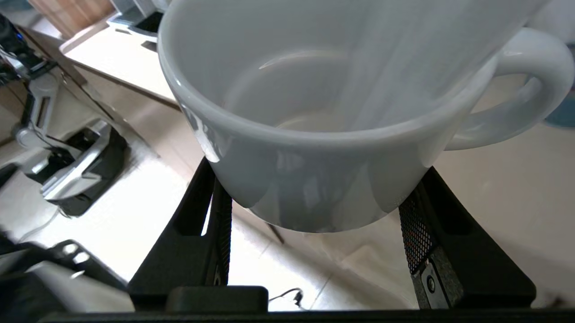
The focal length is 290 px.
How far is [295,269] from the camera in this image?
128.3 centimetres

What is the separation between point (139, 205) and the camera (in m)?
1.835

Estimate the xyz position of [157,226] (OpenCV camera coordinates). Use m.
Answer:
(-0.753, 0.375, 1.690)

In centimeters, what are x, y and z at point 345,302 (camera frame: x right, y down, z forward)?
(22.5, 55.1, 114.3)

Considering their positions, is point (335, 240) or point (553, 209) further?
point (335, 240)

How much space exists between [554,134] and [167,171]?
1969 mm

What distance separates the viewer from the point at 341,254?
874mm

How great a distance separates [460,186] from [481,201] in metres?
0.030

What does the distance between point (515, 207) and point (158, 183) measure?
196.3 centimetres

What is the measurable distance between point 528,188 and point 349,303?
0.934m

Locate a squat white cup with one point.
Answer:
[314, 90]

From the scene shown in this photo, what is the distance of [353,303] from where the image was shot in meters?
1.127

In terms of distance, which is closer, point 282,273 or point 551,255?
point 551,255

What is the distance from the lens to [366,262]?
826 millimetres

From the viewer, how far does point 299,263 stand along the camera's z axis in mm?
1296

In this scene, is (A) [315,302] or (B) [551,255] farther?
(A) [315,302]

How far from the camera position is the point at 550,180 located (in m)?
0.354

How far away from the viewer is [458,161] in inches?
15.90
